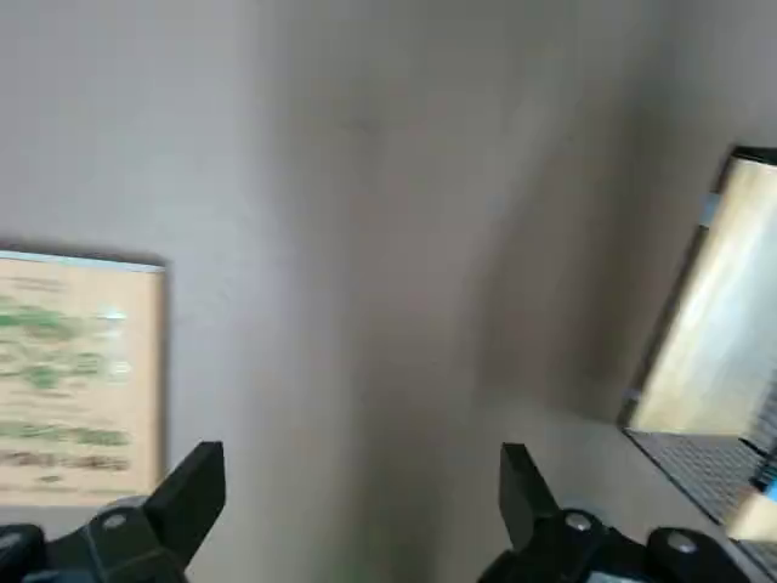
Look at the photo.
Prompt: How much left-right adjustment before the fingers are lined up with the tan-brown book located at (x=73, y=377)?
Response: left by 253mm

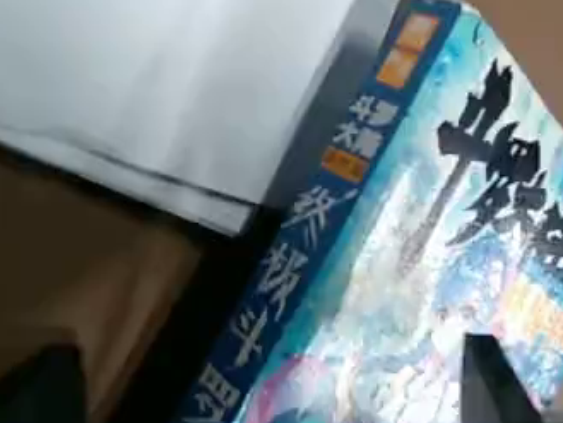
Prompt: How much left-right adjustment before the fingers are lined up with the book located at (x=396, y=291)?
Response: right by 28mm

